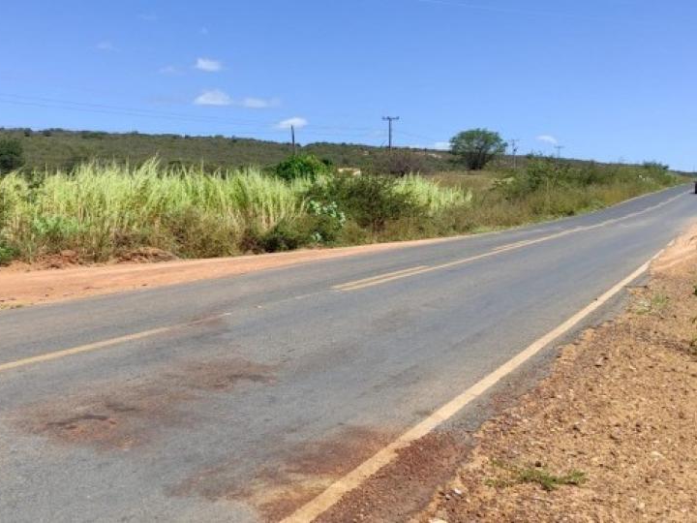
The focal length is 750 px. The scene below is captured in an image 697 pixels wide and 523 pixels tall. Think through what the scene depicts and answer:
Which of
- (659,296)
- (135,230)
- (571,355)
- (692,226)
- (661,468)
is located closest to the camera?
(661,468)

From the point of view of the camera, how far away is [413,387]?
6.67 metres

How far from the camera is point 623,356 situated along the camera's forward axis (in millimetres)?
8065

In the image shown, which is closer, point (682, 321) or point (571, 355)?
point (571, 355)

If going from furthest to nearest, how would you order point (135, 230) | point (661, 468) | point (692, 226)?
point (692, 226), point (135, 230), point (661, 468)

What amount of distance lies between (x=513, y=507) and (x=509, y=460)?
0.76 m

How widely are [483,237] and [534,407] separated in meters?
21.6

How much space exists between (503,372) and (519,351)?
1.01m

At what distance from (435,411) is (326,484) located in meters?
1.79

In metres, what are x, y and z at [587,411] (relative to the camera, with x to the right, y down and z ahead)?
(1.93, 1.21, 6.13)

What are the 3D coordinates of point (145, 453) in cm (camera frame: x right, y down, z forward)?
(-131, 124, 477)

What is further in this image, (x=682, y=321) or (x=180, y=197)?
(x=180, y=197)

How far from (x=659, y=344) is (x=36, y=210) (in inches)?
572

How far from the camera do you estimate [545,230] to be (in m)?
30.8

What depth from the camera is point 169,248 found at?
19.6 meters

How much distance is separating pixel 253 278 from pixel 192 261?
456cm

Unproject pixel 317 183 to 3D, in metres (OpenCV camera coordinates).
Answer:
(-1.19, -2.94, 28.18)

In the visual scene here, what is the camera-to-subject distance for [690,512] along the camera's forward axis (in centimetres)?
425

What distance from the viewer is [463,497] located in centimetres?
436

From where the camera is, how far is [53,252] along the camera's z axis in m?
17.3

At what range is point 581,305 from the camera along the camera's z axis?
37.7 feet

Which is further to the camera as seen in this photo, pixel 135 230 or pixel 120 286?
pixel 135 230

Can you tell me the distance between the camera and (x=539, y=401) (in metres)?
6.37
